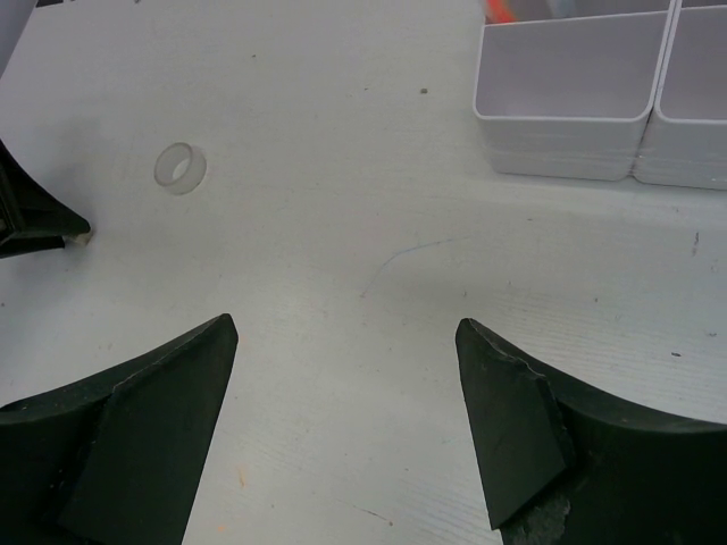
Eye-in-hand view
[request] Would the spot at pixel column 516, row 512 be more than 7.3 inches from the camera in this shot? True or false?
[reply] false
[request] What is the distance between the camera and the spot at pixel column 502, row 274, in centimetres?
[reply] 30.5 centimetres
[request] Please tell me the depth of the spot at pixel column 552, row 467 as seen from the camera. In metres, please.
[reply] 0.077 metres
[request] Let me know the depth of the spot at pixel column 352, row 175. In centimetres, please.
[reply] 37.6 centimetres
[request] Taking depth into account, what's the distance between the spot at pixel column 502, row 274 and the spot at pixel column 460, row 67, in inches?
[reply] 7.2 inches
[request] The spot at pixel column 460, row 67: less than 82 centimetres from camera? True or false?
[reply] true
